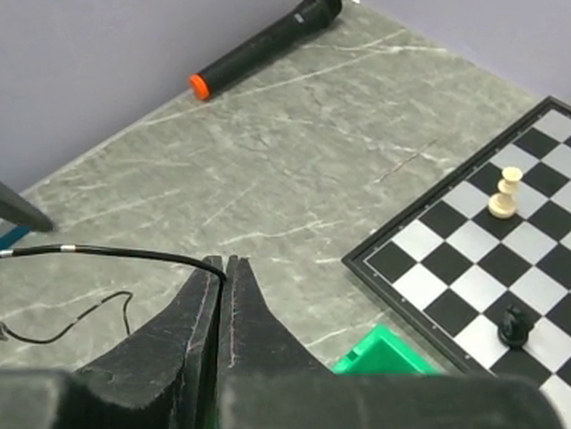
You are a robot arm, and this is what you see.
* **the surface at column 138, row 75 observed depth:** 0.739 meters
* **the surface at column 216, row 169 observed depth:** 0.673 meters
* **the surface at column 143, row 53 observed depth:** 0.723 meters
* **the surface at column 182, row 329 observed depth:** 0.094 meters
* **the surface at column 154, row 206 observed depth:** 0.649 meters
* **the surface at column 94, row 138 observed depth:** 0.750 meters
